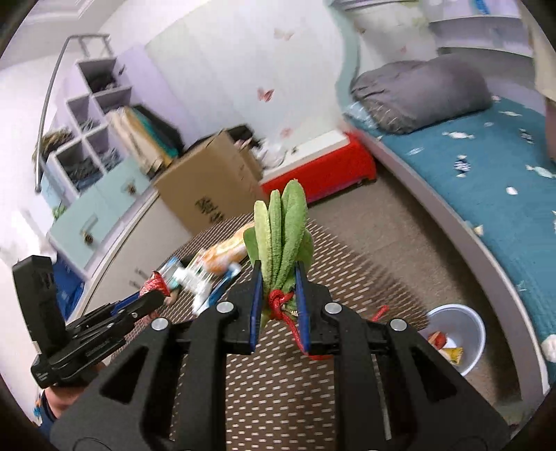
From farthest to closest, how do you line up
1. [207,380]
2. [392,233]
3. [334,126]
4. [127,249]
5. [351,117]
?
[334,126] > [351,117] > [392,233] > [127,249] > [207,380]

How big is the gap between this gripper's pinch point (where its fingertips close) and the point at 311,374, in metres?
0.14

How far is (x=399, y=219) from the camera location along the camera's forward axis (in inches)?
44.06

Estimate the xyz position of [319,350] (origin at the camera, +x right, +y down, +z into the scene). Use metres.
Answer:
(0.014, 0.049, 0.064)

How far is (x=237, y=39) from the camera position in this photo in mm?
1177

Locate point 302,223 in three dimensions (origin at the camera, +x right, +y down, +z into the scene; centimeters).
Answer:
(1.4, 0.6, 12.7)

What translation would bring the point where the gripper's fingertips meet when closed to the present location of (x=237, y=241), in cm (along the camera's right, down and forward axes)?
(-7.0, 0.9, 22.2)

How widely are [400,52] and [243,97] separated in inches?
53.97

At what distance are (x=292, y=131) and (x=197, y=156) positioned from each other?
2.952 feet

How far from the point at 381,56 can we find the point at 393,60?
10.9 cm

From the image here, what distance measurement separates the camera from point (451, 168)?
619 mm

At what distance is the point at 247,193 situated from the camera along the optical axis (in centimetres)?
115.9

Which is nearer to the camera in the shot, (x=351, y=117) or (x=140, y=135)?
(x=140, y=135)

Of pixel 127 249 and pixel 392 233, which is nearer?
pixel 127 249

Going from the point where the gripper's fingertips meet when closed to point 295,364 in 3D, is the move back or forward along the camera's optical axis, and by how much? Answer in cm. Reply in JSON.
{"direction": "forward", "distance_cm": 5.7}

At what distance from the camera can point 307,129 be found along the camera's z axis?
160.9cm

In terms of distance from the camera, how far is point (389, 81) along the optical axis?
1.01m

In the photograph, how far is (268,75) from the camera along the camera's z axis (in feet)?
4.46

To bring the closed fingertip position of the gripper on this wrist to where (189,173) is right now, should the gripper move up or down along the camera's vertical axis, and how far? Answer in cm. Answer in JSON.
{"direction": "up", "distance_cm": 24.7}

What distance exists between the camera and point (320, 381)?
160 mm

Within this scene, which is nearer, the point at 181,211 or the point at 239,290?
the point at 239,290

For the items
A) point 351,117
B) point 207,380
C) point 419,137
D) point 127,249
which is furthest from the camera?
point 351,117

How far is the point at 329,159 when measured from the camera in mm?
1374

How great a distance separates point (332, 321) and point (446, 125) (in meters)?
1.29

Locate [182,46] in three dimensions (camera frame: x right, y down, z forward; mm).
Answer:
(-755, -1316, 1162)

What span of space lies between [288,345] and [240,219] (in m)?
0.32

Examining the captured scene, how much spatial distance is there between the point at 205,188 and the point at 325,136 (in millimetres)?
1007
